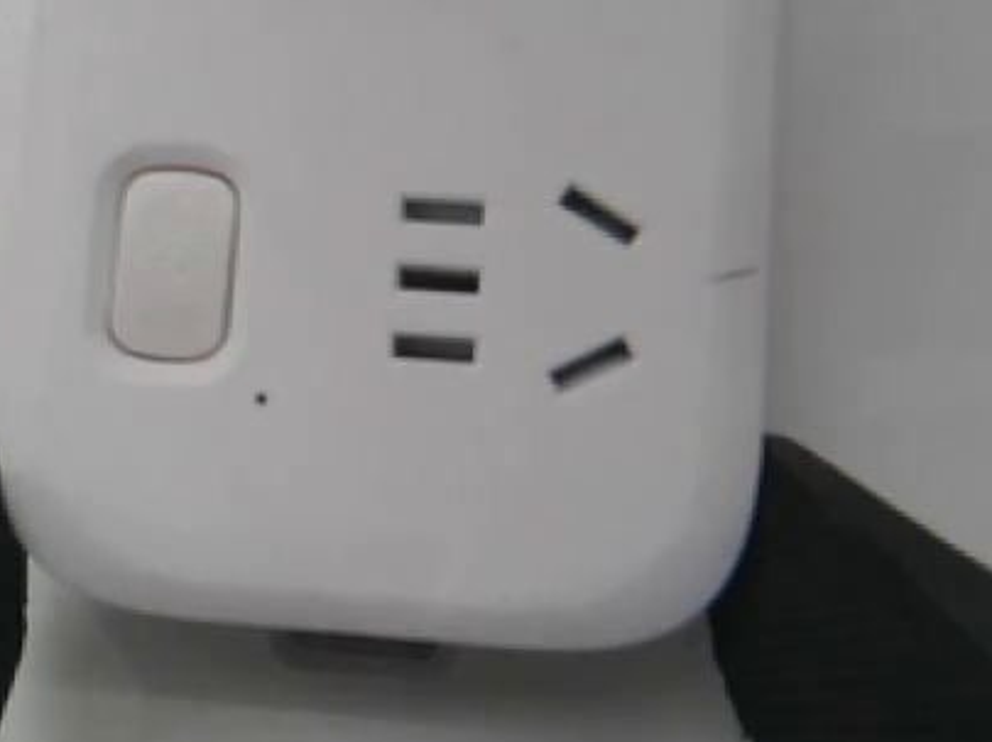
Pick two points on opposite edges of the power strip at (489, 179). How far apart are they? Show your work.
Real size ≈ 6.9 cm
Edges: (32, 164), (771, 189)
Size in the image = √((771 − 32)² + (189 − 164)²) = 739 px
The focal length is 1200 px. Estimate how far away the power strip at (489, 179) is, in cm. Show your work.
Depth = focal length × real size ÷ size in the image = 1200 × 6.9 ÷ 739 = 11.2 cm
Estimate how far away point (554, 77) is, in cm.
11.2
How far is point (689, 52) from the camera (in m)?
0.112
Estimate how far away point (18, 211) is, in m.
0.115
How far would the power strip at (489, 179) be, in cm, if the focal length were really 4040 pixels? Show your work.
Depth = focal length × real size ÷ size in the image = 4040 × 6.9 ÷ 739 = 37.7 cm
